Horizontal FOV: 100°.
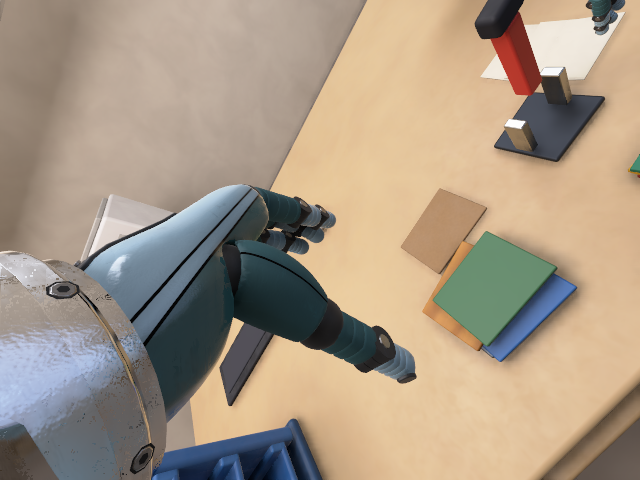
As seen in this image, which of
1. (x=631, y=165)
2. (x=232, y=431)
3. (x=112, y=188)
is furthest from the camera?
(x=112, y=188)

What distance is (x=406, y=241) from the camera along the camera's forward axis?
714 millimetres

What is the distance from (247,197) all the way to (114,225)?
1949mm

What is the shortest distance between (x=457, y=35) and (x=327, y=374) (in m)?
1.056

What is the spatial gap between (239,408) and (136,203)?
5.318ft

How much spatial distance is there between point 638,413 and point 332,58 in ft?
10.143

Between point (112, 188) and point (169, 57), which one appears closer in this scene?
point (169, 57)

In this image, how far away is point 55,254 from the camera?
2.354m

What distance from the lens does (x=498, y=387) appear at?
0.499m

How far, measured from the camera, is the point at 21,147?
6.399 ft

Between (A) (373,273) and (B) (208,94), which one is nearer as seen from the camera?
(A) (373,273)

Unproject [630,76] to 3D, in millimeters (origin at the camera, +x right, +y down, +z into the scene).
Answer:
(549, -289, 478)

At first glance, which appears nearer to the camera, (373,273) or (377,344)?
(377,344)

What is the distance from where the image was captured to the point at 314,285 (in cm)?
9.0

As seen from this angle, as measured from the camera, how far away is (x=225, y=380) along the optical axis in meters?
1.168

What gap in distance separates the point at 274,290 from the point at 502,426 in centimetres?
61.1

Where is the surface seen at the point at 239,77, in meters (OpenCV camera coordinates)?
(-0.709, -1.432, 2.385)

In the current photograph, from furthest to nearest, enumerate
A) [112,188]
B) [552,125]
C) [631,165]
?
[112,188], [552,125], [631,165]

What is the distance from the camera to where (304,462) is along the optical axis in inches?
28.94

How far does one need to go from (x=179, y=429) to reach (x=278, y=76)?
313.7cm

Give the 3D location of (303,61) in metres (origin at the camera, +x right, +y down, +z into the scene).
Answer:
(-0.157, -1.695, 2.571)

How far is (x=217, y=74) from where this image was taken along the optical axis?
2299mm

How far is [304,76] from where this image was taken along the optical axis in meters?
2.638
